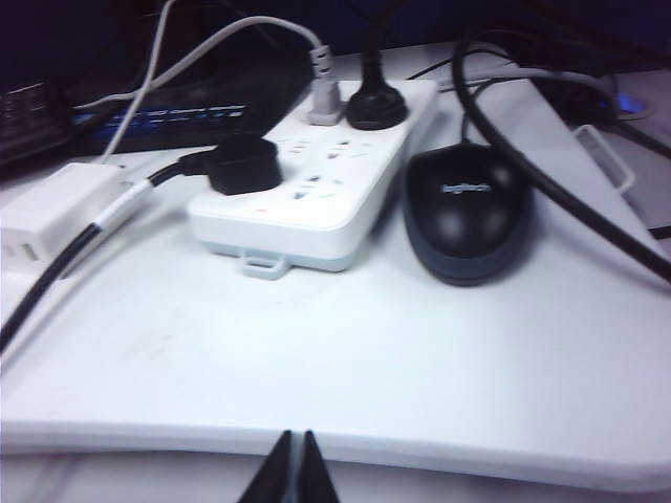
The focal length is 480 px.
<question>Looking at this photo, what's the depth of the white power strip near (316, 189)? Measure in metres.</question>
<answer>Depth: 0.233 metres.</answer>
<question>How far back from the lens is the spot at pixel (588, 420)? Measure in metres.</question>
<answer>0.154 metres or so.</answer>
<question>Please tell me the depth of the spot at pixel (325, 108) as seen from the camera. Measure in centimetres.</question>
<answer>It's 29.0 centimetres away.</answer>
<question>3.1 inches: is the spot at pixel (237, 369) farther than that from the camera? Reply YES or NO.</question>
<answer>YES</answer>
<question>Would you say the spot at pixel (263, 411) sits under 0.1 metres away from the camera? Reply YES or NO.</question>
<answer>NO</answer>
